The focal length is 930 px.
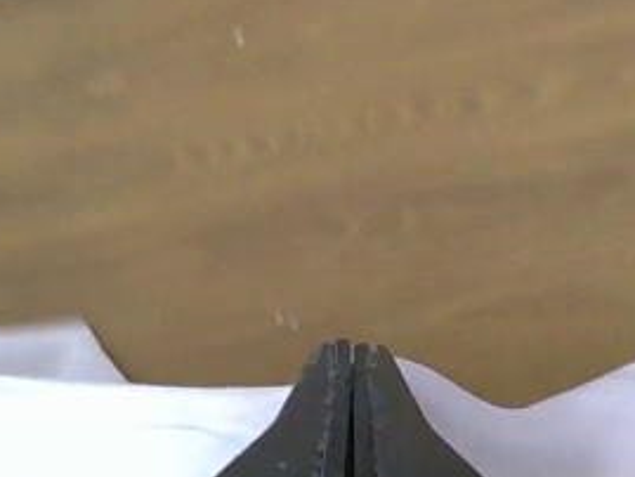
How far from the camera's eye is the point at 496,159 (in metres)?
0.499

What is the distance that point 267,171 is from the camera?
549 millimetres

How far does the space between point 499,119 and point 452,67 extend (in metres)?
0.050

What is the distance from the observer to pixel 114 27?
2.177 ft

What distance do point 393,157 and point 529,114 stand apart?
0.257 feet

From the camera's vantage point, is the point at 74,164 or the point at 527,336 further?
the point at 74,164

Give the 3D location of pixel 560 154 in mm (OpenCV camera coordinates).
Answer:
(129, -45, 487)

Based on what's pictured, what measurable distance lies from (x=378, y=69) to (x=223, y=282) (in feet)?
0.520

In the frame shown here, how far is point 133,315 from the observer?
0.530m

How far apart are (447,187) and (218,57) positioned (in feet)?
0.638

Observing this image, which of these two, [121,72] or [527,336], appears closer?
[527,336]

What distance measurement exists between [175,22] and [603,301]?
0.356 m

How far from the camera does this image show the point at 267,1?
62.2cm

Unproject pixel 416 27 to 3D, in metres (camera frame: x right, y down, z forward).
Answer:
(0.060, -0.126, 0.565)

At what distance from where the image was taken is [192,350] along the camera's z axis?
1.656ft

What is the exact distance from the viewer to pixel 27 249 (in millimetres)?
586

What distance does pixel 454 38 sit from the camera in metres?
0.551

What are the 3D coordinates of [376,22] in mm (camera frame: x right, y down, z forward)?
(37, -132, 578)

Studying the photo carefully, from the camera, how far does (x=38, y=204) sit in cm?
60.1

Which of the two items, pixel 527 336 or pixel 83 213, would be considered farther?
pixel 83 213

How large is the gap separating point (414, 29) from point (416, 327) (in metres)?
0.197
